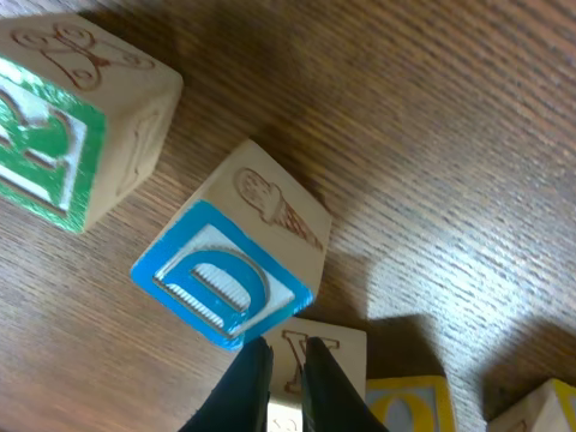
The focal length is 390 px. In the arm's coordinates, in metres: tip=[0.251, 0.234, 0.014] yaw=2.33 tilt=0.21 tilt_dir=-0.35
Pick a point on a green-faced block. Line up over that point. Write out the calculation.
Green-faced block: at (61, 97)
Going straight down, the gripper lands at: (299, 289)
Gap right in the picture: about -0.036 m
Gap up in the picture: about 0.063 m
Picture right, in the arm's axes = (cos(yaw), sin(yaw)) = (cos(2.33), sin(2.33)) = (-0.688, 0.725)
Picture up, in the arm's axes = (-sin(yaw), cos(yaw)) = (-0.725, -0.688)
Move = gap right * picture right + gap up * picture up = -0.036 * (-0.688, 0.725) + 0.063 * (-0.725, -0.688) = (-0.021, -0.069) m
Target = tip + move = (0.251, 0.234) + (-0.021, -0.069) = (0.230, 0.165) m
Length of the move = sqrt((-0.021)^2 + (-0.069)^2) = 0.072 m
Lined up before moving (within 0.02 m)? 0.072 >= 0.02, so no
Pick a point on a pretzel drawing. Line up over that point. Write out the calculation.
Pretzel drawing: at (79, 54)
Going straight down, the gripper lands at: (299, 289)
Gap right in the picture: about -0.040 m
Gap up in the picture: about 0.067 m
Picture right, in the arm's axes = (cos(yaw), sin(yaw)) = (cos(2.33), sin(2.33)) = (-0.688, 0.725)
Picture up, in the arm's axes = (-sin(yaw), cos(yaw)) = (-0.725, -0.688)
Move = gap right * picture right + gap up * picture up = -0.040 * (-0.688, 0.725) + 0.067 * (-0.725, -0.688) = (-0.021, -0.075) m
Target = tip + move = (0.251, 0.234) + (-0.021, -0.075) = (0.230, 0.159) m
Length of the move = sqrt((-0.021)^2 + (-0.075)^2) = 0.078 m
Lined up before moving (within 0.02 m)? 0.078 >= 0.02, so no
